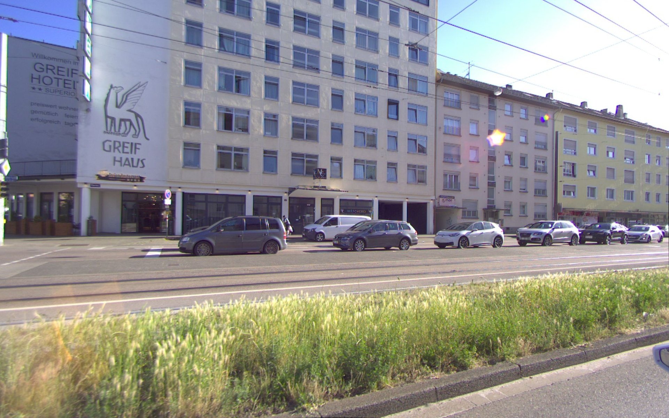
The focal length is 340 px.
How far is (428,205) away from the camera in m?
34.3

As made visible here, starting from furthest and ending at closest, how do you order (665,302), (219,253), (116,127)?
(116,127)
(219,253)
(665,302)

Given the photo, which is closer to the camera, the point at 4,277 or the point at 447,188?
the point at 4,277

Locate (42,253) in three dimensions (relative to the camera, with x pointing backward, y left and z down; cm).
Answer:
(-1326, 1140, 154)

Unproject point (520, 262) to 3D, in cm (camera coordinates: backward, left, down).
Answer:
(-1201, -641, 171)

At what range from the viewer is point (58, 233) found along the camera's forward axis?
72.5 feet

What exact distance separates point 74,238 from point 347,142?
20297 millimetres

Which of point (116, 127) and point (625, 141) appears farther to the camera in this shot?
point (625, 141)

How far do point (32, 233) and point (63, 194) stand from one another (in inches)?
241

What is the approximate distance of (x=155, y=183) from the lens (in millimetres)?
23727

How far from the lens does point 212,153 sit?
25.0 meters

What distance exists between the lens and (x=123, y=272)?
8.53 m

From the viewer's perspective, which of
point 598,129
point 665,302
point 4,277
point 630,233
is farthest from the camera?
point 598,129

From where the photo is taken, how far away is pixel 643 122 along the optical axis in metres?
57.0

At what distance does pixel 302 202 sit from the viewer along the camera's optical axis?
2859cm

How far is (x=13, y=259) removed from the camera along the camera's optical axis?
11.3 meters

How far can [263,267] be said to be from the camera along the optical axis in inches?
381

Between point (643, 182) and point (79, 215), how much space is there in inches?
2759

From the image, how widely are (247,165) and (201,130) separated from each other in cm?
400

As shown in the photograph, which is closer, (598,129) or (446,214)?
(446,214)

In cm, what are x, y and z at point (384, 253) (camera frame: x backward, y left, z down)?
(-1394, -191, 162)

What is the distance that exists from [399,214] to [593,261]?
27.0 m

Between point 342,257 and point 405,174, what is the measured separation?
2183 centimetres
